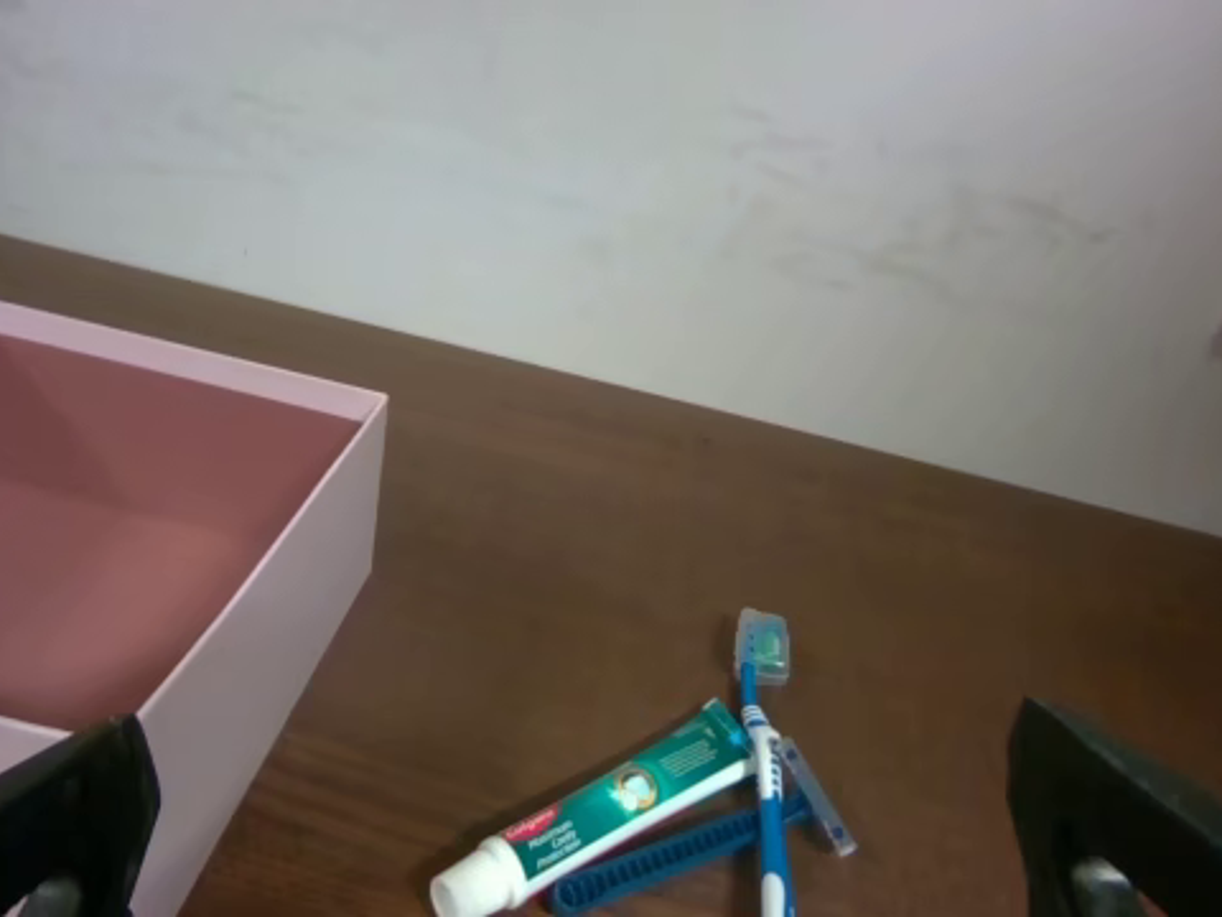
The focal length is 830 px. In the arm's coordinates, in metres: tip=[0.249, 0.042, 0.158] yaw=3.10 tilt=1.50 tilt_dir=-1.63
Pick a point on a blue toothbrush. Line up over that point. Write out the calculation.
Blue toothbrush: at (765, 635)
Going straight down, the gripper lands: below the picture
Error right in the picture ≈ 0.128 m
Error up in the picture ≈ 0.226 m
Picture right, in the arm's axes = (cos(yaw), sin(yaw)) = (cos(3.10), sin(3.10)) = (-0.999, 0.042)
Picture up, in the arm's axes = (-sin(yaw), cos(yaw)) = (-0.042, -0.999)
Move = error right × picture right + error up × picture up = 0.128 × (-0.999, 0.042) + 0.226 × (-0.042, -0.999) = (-0.137, -0.220) m
Target = tip + move = (0.249, 0.042) + (-0.137, -0.220) = (0.112, -0.178) m
Length of the move = √((-0.137)² + (-0.220)²) = 0.259 m
Lined up before the move (within 0.02 m)? 0.259 ≥ 0.02, so no
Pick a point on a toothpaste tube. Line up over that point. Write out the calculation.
Toothpaste tube: at (691, 765)
Going straight down, the gripper lands: below the picture
Error right in the picture ≈ 0.082 m
Error up in the picture ≈ 0.148 m
Picture right, in the arm's axes = (cos(yaw), sin(yaw)) = (cos(3.10), sin(3.10)) = (-0.999, 0.042)
Picture up, in the arm's axes = (-sin(yaw), cos(yaw)) = (-0.042, -0.999)
Move = error right × picture right + error up × picture up = 0.082 × (-0.999, 0.042) + 0.148 × (-0.042, -0.999) = (-0.088, -0.144) m
Target = tip + move = (0.249, 0.042) + (-0.088, -0.144) = (0.161, -0.102) m
Length of the move = √((-0.088)² + (-0.144)²) = 0.169 m
Lined up before the move (within 0.02 m)? 0.169 ≥ 0.02, so no
